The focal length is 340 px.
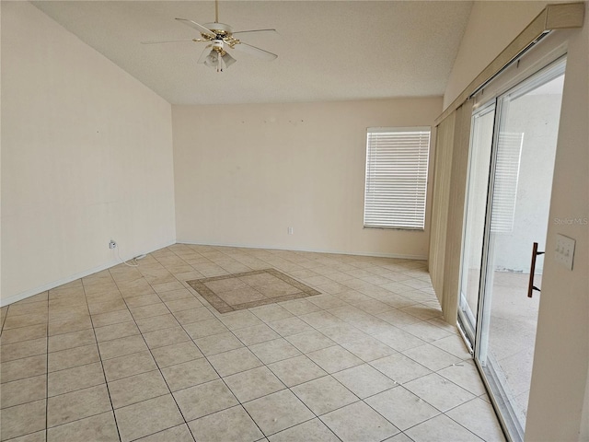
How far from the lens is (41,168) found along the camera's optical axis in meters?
3.73

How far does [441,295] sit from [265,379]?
2.08 m

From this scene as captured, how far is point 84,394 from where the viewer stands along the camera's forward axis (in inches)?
83.1

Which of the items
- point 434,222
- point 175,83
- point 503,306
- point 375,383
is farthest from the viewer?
point 175,83

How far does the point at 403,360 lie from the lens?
2.56m

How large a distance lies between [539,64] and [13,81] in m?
4.39

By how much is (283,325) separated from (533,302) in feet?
7.72

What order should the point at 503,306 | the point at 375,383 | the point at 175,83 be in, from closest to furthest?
the point at 375,383
the point at 503,306
the point at 175,83

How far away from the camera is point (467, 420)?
1.94m

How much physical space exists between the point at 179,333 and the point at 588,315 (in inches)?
109

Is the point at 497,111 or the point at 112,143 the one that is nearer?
the point at 497,111

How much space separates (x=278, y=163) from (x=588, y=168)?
17.0 feet

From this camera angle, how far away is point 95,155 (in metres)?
4.53

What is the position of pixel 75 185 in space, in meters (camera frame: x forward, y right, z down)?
(4.23, -2.74, -0.44)

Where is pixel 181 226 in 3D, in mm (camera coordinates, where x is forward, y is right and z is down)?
(6660, -2223, 100)

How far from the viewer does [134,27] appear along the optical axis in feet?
12.4

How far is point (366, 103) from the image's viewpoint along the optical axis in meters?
5.51

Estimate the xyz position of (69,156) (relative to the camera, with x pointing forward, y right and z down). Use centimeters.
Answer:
(411, -274, -79)

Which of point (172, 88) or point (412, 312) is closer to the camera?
point (412, 312)

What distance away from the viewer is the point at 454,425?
189 centimetres

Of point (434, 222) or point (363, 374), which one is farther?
point (434, 222)

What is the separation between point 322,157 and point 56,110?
3.76 metres

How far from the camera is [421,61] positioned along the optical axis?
4004 mm
